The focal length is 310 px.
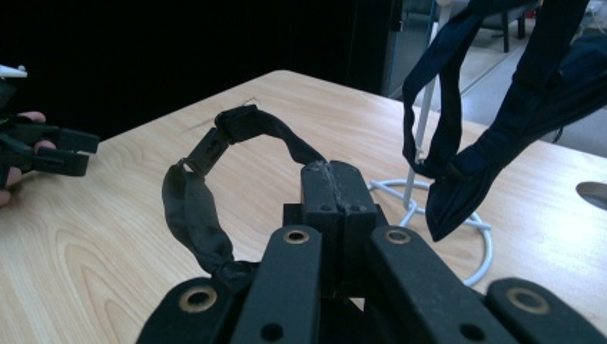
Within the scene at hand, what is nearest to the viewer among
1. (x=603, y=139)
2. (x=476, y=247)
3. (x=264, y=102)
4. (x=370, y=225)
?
(x=370, y=225)

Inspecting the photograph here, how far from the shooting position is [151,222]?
311 millimetres

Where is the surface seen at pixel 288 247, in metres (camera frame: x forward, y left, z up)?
(0.067, 0.003, -0.016)

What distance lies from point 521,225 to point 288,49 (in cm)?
135.6

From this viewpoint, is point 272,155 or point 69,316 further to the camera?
point 272,155

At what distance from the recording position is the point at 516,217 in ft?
0.978

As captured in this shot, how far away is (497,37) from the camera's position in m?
2.919

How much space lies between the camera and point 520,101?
0.138m

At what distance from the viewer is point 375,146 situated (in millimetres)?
404

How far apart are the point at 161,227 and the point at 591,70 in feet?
1.075

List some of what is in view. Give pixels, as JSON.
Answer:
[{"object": "plastic buckle", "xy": [208, 149]}]

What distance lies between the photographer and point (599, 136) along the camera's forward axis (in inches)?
60.91

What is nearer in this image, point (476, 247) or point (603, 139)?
point (476, 247)

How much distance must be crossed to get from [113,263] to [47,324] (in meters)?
0.059

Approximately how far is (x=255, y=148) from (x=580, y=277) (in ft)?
1.143

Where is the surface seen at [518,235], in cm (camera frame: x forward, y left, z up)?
(28.0, -19.6, -5.8)

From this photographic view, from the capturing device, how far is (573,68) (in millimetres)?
127

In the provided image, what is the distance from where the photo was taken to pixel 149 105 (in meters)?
1.074
